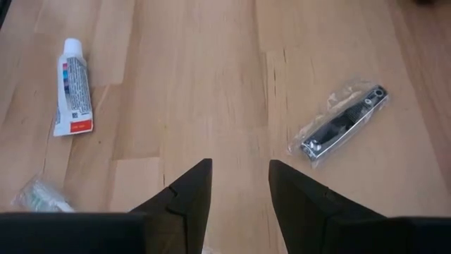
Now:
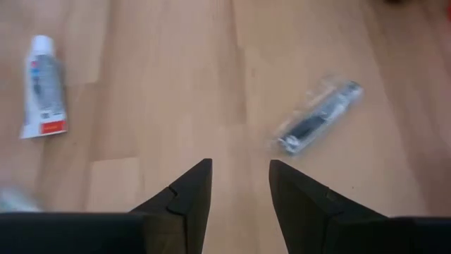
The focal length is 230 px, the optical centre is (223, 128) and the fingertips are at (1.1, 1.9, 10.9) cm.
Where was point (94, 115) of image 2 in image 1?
[118, 115]
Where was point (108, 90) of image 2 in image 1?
[132, 91]
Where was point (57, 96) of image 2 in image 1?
[85, 96]
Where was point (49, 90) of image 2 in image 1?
[78, 91]
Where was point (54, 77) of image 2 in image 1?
[83, 79]
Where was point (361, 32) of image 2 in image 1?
[389, 34]
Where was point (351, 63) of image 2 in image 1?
[377, 66]
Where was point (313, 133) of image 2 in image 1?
[336, 138]
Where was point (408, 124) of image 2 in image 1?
[439, 129]
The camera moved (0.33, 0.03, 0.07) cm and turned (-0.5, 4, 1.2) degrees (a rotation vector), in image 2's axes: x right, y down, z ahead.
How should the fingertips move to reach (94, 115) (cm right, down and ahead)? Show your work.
Match in image 1: (118, 115)
Lens distortion: small
Corrected for the turn = (118, 115) rotated by (0.5, -4, -1.2) degrees = (98, 115)
Parallax in x = 98 - 94 = 4 px, too small to triangulate
Depth: about 20.7 cm
Right of the camera: about -11.8 cm
Down from the camera: about -1.2 cm
Offset = (right, down, depth) - fingertips = (-11.8, -1.2, 20.7) - (1.1, 1.9, 10.9) = (-12.9, -3.1, 9.8) cm
Would closing now pinch that exact spot? no
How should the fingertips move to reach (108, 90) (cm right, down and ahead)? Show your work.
Match in image 1: (132, 91)
Lens distortion: small
Corrected for the turn = (132, 91) rotated by (0.5, -4, -1.2) degrees = (112, 90)
Parallax in x = 112 - 108 = 4 px, too small to triangulate
Depth: about 21.3 cm
Right of the camera: about -10.8 cm
Down from the camera: about -3.6 cm
Offset = (right, down, depth) - fingertips = (-10.8, -3.6, 21.3) - (1.1, 1.9, 10.9) = (-11.9, -5.5, 10.4) cm
Would closing now pinch that exact spot? no
